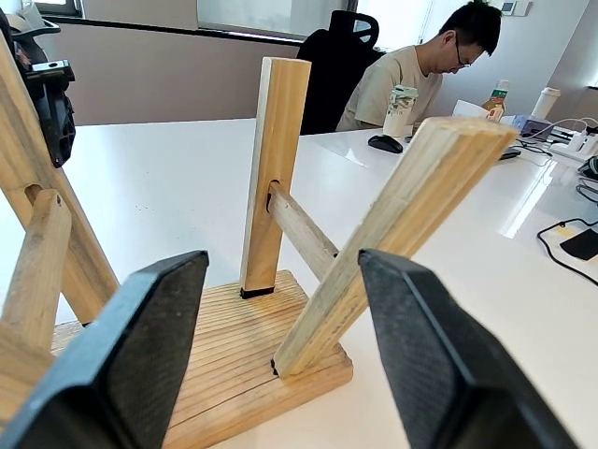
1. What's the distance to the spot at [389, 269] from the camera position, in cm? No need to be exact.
8 cm.
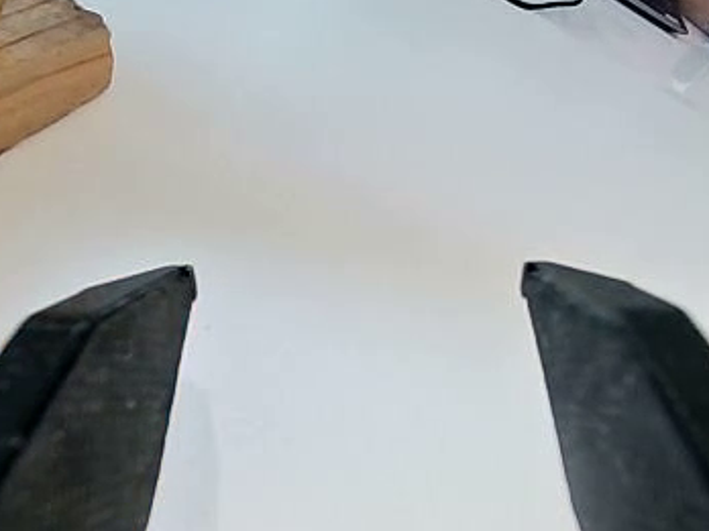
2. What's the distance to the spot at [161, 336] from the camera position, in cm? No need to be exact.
9 cm.
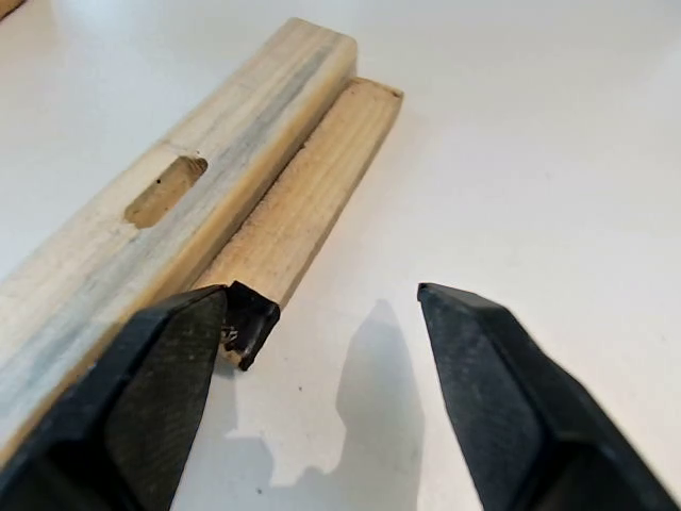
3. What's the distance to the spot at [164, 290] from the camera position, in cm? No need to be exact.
10 cm.
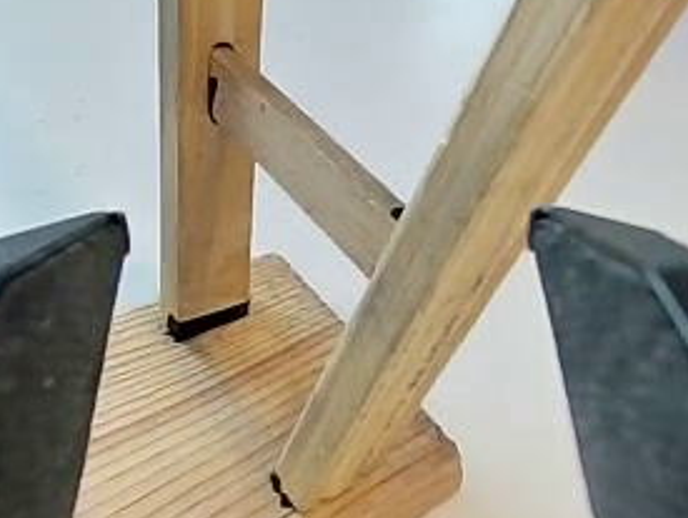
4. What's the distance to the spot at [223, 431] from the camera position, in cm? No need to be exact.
27 cm.
